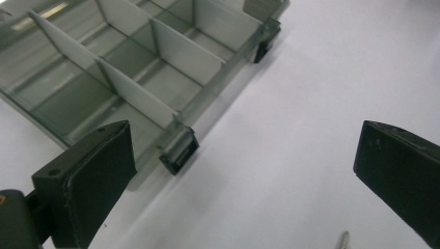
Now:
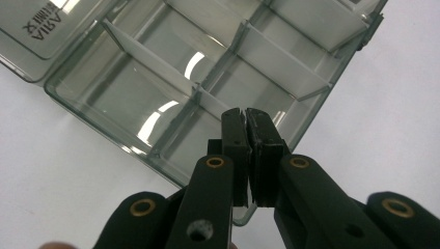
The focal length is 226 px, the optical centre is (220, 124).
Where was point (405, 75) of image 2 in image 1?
[326, 81]
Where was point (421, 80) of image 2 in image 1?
[343, 85]
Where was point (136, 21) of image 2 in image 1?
[78, 34]
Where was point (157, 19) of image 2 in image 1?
[96, 33]
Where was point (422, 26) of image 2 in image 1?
[336, 46]
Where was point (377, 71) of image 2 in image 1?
[298, 76]
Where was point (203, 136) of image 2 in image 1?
hidden
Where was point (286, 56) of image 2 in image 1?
[186, 41]
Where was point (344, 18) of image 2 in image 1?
[244, 20]
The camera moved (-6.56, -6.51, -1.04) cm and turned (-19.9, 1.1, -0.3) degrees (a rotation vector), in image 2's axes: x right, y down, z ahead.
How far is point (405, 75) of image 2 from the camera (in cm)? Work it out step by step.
In image 1: (326, 81)
Lens distortion: small
Corrected for the turn = (326, 81) rotated by (19.9, -1.1, 0.3) degrees = (336, -8)
Shift in y = -8 - 75 = -83 px
Pixels from centre = -8 - 124 = -132 px
Depth = (focal length × move down - pixels from centre × move ahead) / shift = (226 × (-6.51) - (-132) × (-1.04)) / (-83) = (-1471.26 - 137.28) / (-83) = -1608.54 / (-83) = 19.4 cm
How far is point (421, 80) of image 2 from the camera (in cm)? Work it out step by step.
In image 1: (343, 85)
Lens distortion: small
Corrected for the turn = (343, 85) rotated by (19.9, -1.1, 0.3) degrees = (354, -3)
Shift in y = -3 - 80 = -83 px
Pixels from centre = -3 - 124 = -127 px
Depth = (focal length × move down - pixels from centre × move ahead) / shift = (226 × (-6.51) - (-127) × (-1.04)) / (-83) = (-1471.26 - 132.08) / (-83) = -1603.34 / (-83) = 19.3 cm
